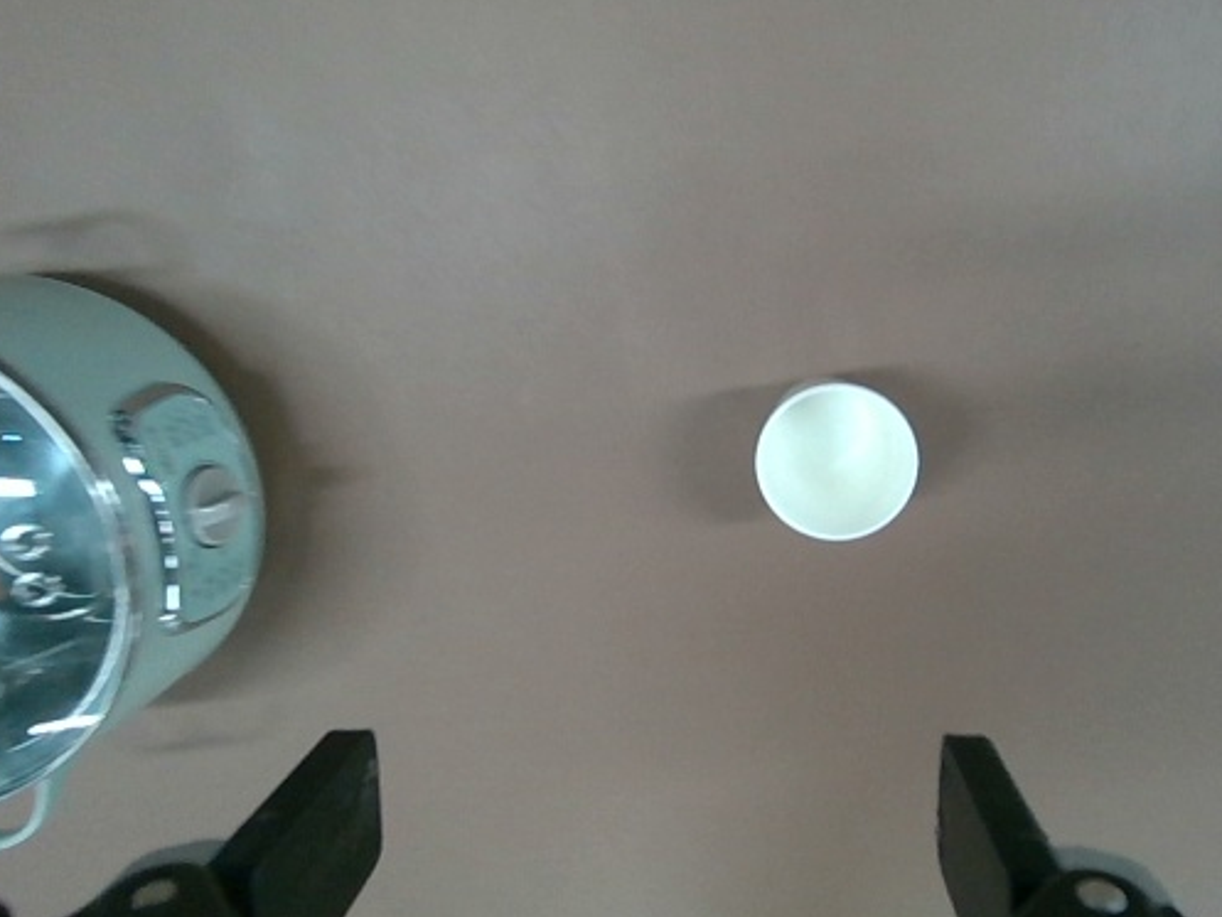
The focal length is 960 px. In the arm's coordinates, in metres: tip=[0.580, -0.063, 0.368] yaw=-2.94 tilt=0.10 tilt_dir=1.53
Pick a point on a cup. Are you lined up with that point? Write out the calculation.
Cup: at (839, 446)
Where the gripper would land: (716, 410)
Gap right in the image ≈ 0.067 m
Gap up in the image ≈ -0.017 m
Image right, in the arm's axes = (cos(yaw), sin(yaw)) = (cos(-2.94), sin(-2.94)) = (-0.980, -0.200)
Image up, in the arm's axes = (-sin(yaw), cos(yaw)) = (0.200, -0.980)
Move = gap right * image right + gap up * image up = 0.067 * (-0.980, -0.200) + (-0.017) * (0.200, -0.980) = (-0.069, 0.003) m
Goal = tip + move = (0.580, -0.063) + (-0.069, 0.003) = (0.511, -0.060) m
Distance to move = sqrt((-0.069)^2 + 0.003^2) = 0.069 m
Lined up (within 0.02 m)? 0.069 >= 0.02, so no
